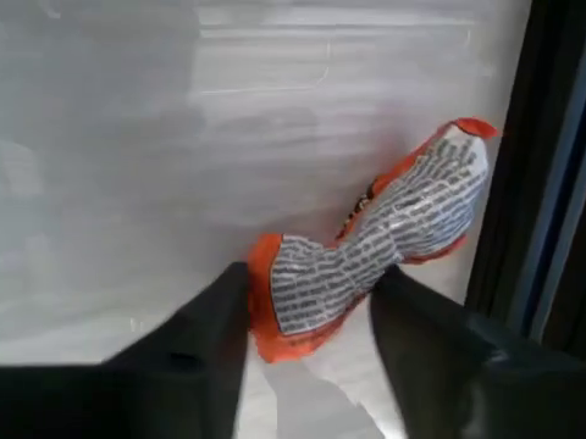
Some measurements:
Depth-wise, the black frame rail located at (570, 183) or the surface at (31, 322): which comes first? The surface at (31, 322).
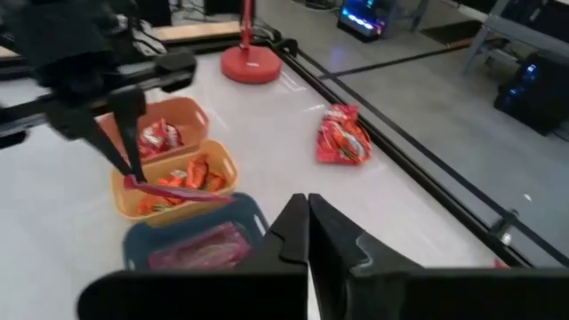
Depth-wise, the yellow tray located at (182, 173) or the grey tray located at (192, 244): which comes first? The grey tray.
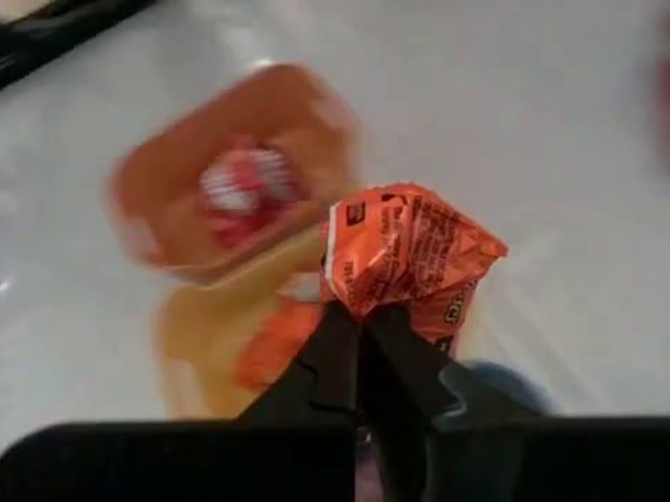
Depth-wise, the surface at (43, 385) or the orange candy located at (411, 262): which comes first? The orange candy located at (411, 262).
